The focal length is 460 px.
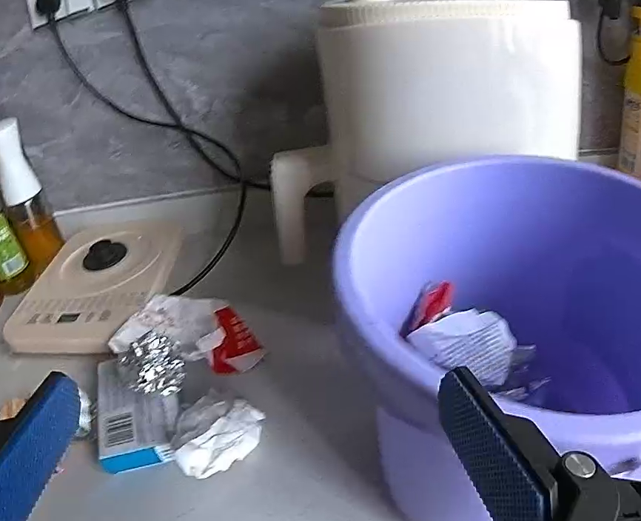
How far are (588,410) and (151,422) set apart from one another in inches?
11.89

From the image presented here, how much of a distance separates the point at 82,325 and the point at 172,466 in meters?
0.176

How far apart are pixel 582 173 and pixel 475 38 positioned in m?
0.101

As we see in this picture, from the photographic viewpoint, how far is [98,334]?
36.9cm

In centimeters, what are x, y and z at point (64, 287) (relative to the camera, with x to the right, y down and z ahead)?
(-27.7, 3.2, 43.9)

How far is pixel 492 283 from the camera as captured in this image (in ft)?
0.922

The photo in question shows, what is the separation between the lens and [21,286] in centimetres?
48.4

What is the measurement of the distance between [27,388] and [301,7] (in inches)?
18.69

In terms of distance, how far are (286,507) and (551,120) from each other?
0.998ft

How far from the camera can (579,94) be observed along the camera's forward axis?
28.0 centimetres

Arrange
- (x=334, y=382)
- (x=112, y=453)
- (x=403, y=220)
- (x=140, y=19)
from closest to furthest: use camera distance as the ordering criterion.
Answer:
(x=403, y=220), (x=112, y=453), (x=334, y=382), (x=140, y=19)

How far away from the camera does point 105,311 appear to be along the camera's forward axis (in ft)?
1.292

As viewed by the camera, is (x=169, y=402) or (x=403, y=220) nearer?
(x=403, y=220)

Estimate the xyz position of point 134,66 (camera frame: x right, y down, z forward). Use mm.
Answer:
(-207, -221, 453)

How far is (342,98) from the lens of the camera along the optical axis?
0.296 meters

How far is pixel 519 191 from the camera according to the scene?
252 mm

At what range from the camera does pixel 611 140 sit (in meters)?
0.504

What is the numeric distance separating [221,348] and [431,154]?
218 millimetres

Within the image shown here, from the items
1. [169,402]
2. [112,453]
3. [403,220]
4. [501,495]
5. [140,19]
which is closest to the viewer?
[501,495]

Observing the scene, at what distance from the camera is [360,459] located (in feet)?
0.919

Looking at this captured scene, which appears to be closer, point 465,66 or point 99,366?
point 465,66

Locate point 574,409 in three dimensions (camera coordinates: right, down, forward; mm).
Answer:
(180, 103, 270)

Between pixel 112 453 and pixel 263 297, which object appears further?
pixel 263 297
